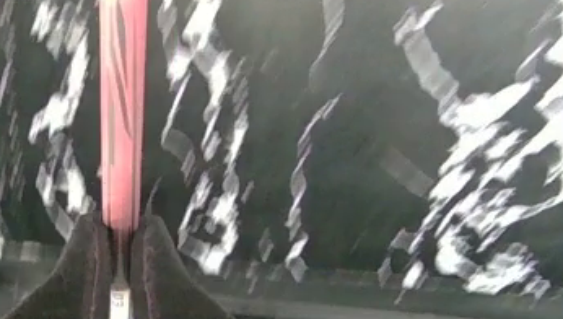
Question: Can you tell if the spot at pixel (x=477, y=18) is more than 50 cm away from the camera? Write 1 for yes and 0 for no.
Answer: 0

Question: Depth of the spot at pixel (x=386, y=264) from the viewer?
Answer: About 31.3 cm

Question: Distance to the spot at pixel (x=488, y=249) exceeds distance to the spot at pixel (x=160, y=257) by how much?
Answer: About 19.3 cm

Question: So how far away from us is the spot at pixel (x=204, y=194) in this picture?
Answer: About 29.6 cm

